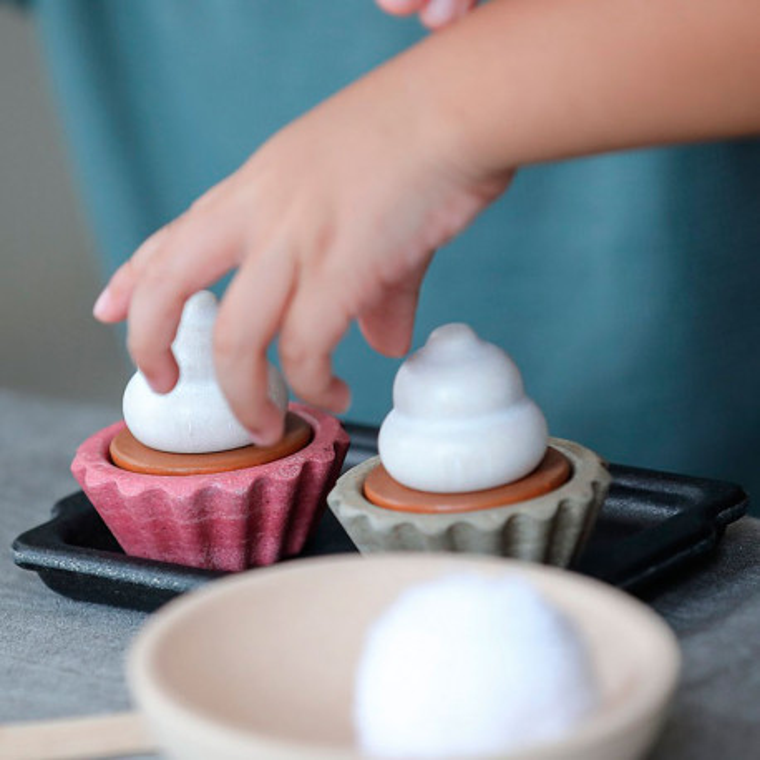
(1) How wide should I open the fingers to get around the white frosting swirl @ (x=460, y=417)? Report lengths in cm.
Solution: roughly 3.5 centimeters
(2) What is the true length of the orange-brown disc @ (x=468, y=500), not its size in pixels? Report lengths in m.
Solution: roughly 0.043 meters
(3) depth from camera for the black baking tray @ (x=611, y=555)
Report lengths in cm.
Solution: roughly 39.0 centimeters
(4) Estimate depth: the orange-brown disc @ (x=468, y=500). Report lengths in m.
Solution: roughly 0.392 meters
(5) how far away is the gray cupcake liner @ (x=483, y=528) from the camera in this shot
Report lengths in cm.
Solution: roughly 38.3 centimeters
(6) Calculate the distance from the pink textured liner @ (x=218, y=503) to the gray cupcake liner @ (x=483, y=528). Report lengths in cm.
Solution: roughly 7.0 centimeters
